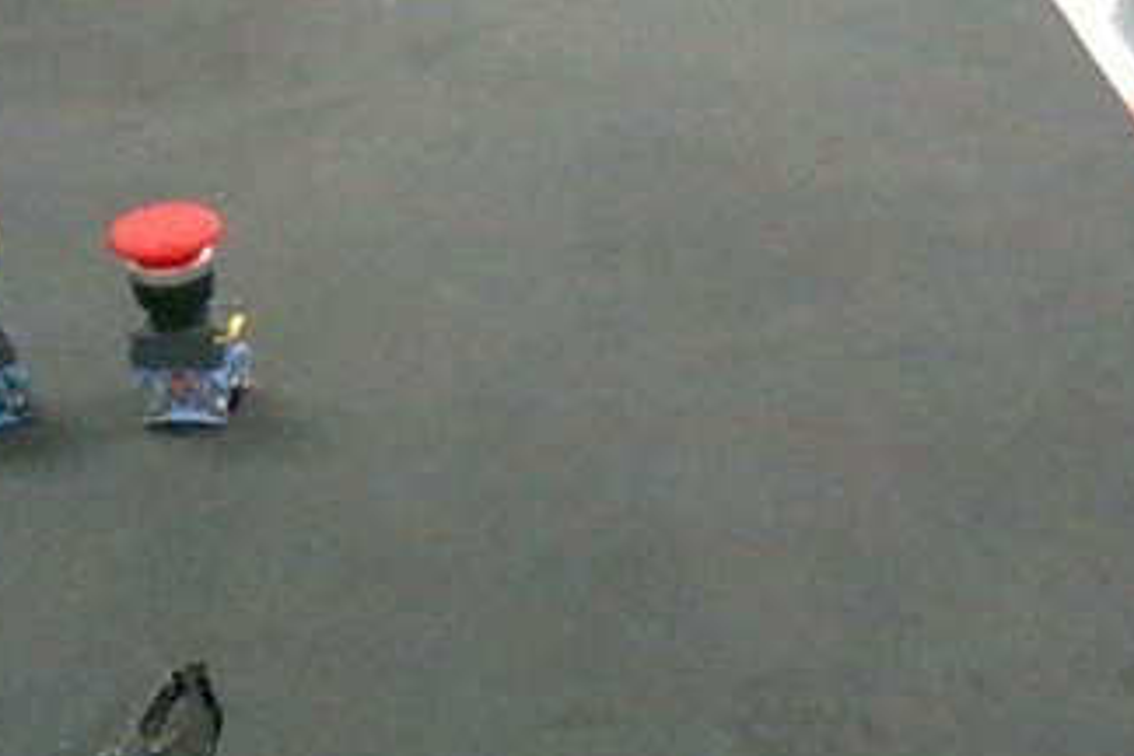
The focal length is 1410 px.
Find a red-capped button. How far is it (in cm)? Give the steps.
Position in the image: (166, 236)
Edge pixels: (110, 238), (218, 238)
Size in pixels = 218 − 110 = 108 px
Actual size ≈ 3.8 cm
Distance from the camera = focal length × actual size ÷ size in pixels = 1410 × 3.8 ÷ 108 = 49.6 cm
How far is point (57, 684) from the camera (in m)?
0.41
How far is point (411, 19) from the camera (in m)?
1.00
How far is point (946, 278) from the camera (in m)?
0.66
